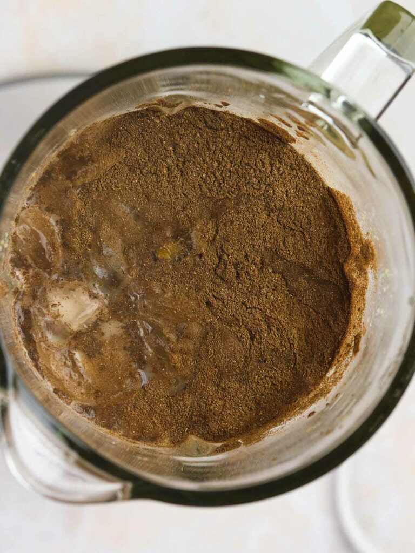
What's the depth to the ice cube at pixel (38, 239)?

27.6 cm

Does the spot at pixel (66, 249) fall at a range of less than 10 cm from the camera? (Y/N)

N

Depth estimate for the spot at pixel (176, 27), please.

31.1 cm

